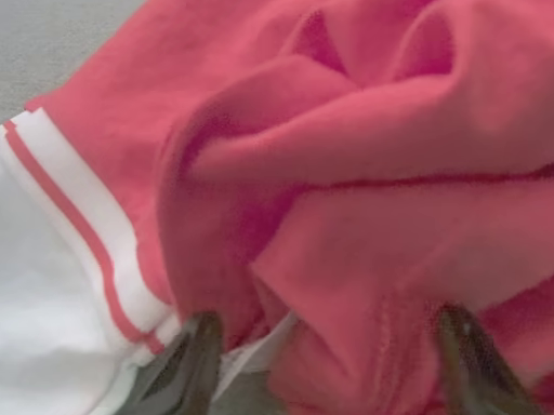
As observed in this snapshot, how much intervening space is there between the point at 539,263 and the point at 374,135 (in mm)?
35

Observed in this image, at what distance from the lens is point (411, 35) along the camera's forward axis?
0.289 feet

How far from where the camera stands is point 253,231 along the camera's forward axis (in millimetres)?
101

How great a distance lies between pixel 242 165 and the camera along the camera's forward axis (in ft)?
0.295

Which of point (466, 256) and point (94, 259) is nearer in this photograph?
point (466, 256)

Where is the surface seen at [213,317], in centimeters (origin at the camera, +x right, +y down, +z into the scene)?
(-1.2, 2.1, 10.1)

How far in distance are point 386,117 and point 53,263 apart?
0.352ft

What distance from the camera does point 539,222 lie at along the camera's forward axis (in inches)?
3.28

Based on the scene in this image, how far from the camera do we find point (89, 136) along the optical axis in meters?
0.144

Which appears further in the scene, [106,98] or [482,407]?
[106,98]

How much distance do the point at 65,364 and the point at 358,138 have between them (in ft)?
0.328

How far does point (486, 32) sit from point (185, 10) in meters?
0.092

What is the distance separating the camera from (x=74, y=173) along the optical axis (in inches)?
5.64

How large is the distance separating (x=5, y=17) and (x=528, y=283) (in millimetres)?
358

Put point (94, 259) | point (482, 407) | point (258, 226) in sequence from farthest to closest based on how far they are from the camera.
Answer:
point (94, 259), point (258, 226), point (482, 407)

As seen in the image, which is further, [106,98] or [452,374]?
[106,98]

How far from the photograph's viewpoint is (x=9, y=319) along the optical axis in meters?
0.150

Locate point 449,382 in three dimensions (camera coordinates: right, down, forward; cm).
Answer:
(2.9, 2.9, 8.4)

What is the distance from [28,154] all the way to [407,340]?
4.31 inches

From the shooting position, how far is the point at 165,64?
0.483ft

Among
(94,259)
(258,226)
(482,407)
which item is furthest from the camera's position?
(94,259)

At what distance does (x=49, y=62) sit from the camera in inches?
11.07

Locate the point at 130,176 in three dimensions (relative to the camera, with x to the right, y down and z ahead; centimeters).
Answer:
(-3.6, -0.7, 13.9)
